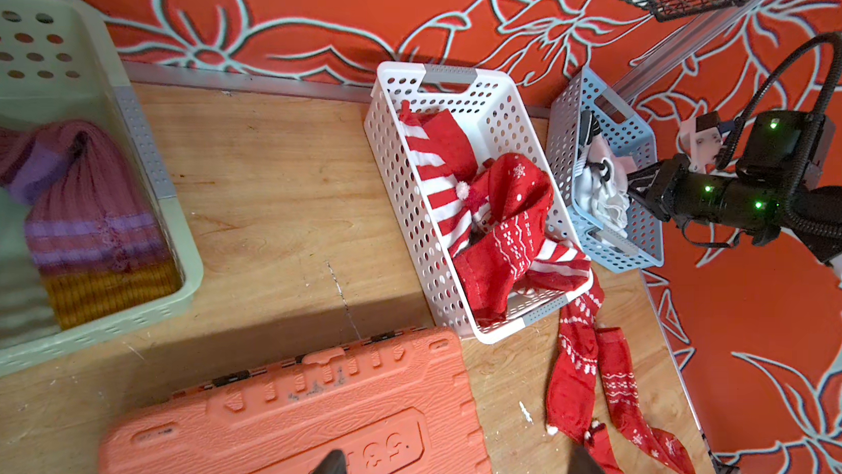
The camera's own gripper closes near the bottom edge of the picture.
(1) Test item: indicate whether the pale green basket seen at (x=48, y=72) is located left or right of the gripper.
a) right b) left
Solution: b)
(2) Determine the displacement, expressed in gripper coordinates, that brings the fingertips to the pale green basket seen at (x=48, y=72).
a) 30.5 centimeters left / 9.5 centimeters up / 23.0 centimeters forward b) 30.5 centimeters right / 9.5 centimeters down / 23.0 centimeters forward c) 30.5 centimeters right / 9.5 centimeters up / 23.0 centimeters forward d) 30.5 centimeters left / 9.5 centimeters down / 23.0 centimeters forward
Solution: a)
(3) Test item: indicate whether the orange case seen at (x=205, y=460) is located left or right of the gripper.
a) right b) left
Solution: b)
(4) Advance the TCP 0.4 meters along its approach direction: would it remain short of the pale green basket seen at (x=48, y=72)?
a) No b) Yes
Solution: a)
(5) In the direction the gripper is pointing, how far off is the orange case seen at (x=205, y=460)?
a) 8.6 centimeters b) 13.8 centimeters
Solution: a)
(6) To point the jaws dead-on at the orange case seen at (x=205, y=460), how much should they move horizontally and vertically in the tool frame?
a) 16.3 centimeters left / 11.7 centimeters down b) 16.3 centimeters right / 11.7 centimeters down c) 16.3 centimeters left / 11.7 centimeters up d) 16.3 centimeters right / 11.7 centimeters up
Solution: a)
